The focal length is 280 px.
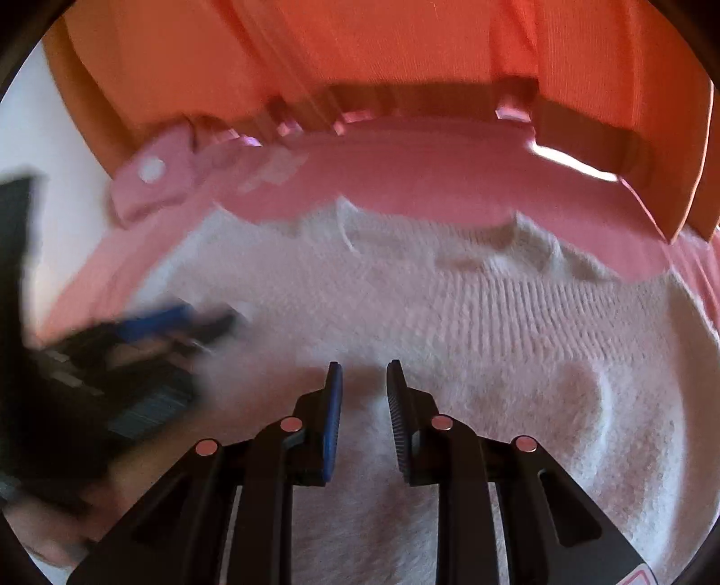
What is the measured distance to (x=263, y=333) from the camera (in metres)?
0.153

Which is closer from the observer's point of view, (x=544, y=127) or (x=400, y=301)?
(x=400, y=301)

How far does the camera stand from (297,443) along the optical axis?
0.237 feet

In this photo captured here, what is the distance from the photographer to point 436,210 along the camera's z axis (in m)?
0.210

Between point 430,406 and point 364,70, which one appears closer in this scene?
point 430,406

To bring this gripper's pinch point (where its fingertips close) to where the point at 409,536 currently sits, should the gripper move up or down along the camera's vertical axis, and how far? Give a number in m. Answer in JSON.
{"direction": "down", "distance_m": 0.063}

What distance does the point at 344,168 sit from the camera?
0.910 feet

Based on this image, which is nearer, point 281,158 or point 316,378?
point 316,378

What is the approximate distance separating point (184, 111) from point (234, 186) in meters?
0.168

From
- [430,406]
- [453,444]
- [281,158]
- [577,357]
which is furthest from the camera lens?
[281,158]

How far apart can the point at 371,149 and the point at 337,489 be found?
32.4 centimetres

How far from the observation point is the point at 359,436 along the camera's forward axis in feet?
0.379

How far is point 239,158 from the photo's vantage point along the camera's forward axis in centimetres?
36.9

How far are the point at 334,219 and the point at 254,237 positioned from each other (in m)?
0.067

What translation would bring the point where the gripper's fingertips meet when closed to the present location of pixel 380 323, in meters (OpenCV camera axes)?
(0.007, -0.023, 0.019)

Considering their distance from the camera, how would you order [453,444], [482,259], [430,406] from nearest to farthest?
[453,444]
[430,406]
[482,259]

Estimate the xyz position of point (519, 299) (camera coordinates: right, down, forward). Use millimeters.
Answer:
(87, 0, 139)

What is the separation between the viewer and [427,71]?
0.771 ft

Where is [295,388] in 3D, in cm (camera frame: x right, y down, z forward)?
(-3.5, 4.5, 13.2)

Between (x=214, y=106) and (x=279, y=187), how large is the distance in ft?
0.628

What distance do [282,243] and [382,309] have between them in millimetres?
96

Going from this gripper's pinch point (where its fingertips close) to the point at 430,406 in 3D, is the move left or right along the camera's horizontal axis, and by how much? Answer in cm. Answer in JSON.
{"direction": "right", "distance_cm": 2.1}

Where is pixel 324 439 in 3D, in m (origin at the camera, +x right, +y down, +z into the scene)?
(-0.012, 0.041, 0.074)

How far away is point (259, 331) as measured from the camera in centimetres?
15.5

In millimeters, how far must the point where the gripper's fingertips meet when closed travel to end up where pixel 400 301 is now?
48

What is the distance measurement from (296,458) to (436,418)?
0.044 meters

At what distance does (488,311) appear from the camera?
0.463ft
